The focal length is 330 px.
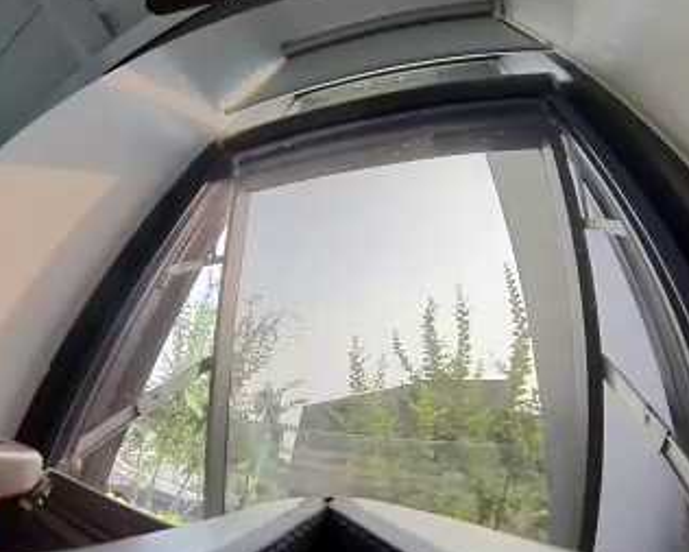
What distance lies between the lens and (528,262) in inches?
21.07

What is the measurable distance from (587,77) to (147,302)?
0.807 m

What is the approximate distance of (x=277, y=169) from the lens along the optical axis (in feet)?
2.361

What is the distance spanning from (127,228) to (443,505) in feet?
2.256

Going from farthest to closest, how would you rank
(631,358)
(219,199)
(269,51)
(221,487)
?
(269,51), (219,199), (221,487), (631,358)

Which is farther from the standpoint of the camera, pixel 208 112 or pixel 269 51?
pixel 269 51

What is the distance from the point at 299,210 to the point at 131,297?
378 millimetres

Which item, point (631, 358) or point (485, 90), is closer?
point (631, 358)

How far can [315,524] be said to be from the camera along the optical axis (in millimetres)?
85

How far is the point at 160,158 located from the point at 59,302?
32.6 centimetres

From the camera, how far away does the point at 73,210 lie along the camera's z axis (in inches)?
15.29

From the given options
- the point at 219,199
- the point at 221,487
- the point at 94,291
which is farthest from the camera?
the point at 219,199

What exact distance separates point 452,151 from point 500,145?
0.093 m

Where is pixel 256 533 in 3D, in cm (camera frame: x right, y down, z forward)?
(-2.4, 7.0, 7.1)

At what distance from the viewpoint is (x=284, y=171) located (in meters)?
0.721

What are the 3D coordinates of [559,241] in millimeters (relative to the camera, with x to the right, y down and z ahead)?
(367, -70, 520)

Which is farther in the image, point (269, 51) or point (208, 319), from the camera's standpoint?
point (269, 51)

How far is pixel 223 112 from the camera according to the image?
762 millimetres

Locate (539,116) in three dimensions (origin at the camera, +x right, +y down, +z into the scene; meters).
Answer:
(0.348, -0.297, 0.539)

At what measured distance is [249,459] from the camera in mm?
552

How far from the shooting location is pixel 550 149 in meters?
0.542

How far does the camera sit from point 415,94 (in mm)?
594

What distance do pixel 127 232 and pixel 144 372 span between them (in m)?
0.233
